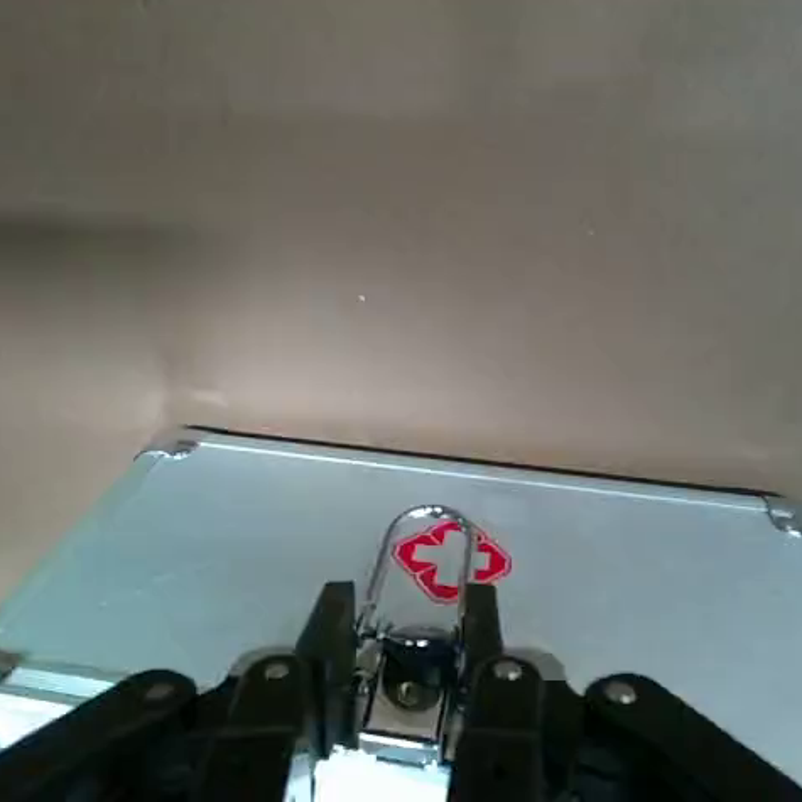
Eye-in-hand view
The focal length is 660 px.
How far is the red cross @ (492, 561) beyond where the jaws currently end, along the gripper axis?
Answer: 1.6 in forward.
Does the red cross @ (492, 561) appear on the left or right relative to the tool tip?
Answer: Looks like right.
